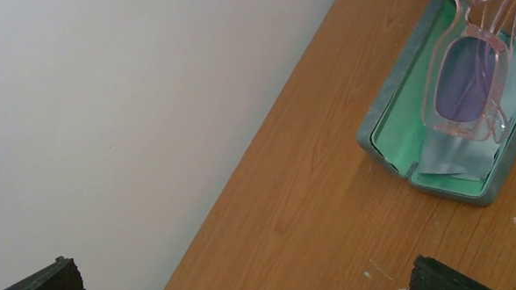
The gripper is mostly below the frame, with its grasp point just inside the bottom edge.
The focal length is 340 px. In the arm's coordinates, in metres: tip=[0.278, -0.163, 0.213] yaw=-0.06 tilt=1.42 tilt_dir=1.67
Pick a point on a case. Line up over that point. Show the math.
Case: pixel (390, 134)
Spot straight below the gripper: below the picture
Offset right in the picture ≈ 0.028 m
Offset up in the picture ≈ 0.185 m
Picture right, in the arm's axes = (cos(yaw), sin(yaw)) = (cos(-0.06), sin(-0.06)) = (0.998, -0.060)
Picture up, in the arm's axes = (-sin(yaw), cos(yaw)) = (0.060, 0.998)
Move = offset right × picture right + offset up × picture up = 0.028 × (0.998, -0.060) + 0.185 × (0.060, 0.998) = (0.039, 0.183) m
New position = tip + move = (0.278, -0.163) + (0.039, 0.183) = (0.317, 0.020) m
Distance to move = √(0.039² + 0.183²) = 0.187 m
Lined up already (within 0.02 m)? 0.187 ≥ 0.02, so no
